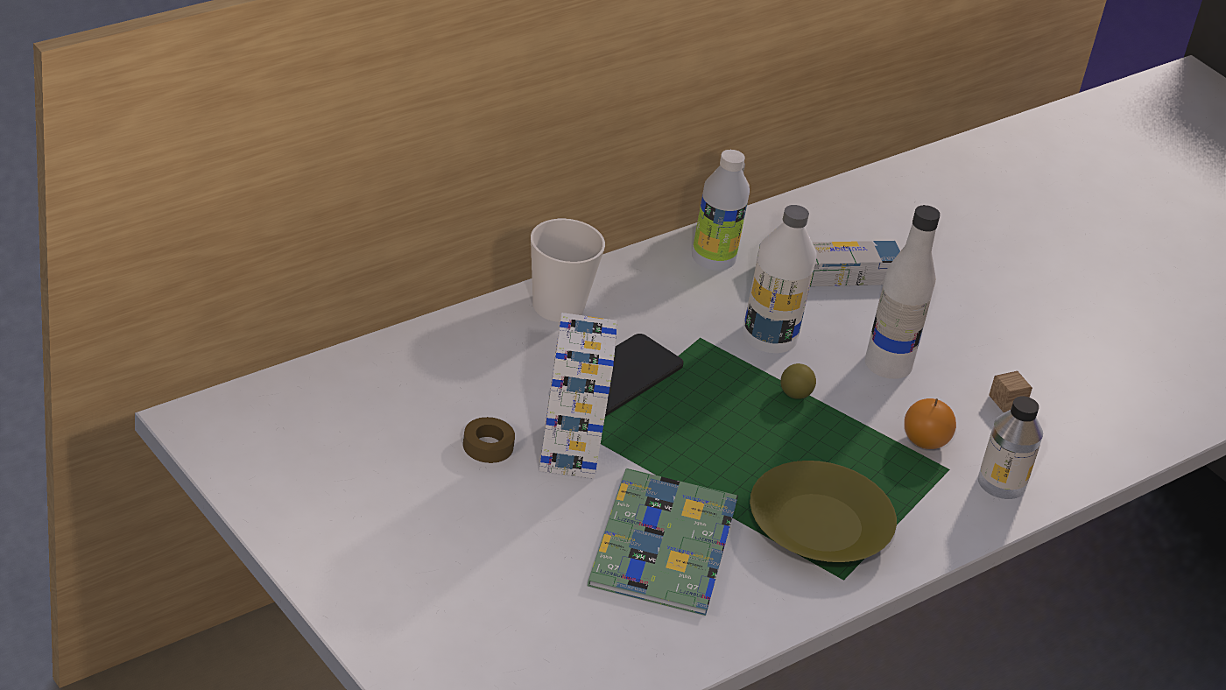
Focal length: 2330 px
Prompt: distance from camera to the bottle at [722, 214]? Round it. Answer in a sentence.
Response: Seen from the camera, the bottle at [722, 214] lies at a depth of 2.9 m.

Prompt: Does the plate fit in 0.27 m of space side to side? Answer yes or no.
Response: yes

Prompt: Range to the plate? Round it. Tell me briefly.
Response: The plate lies at roughly 2.7 m from the camera.

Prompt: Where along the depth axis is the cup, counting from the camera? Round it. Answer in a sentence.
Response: The image puts the cup at a depth of 2.8 m.

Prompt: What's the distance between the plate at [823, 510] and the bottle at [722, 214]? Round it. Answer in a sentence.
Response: Taking depth into account, the plate at [823, 510] and the bottle at [722, 214] are 0.5 m apart.

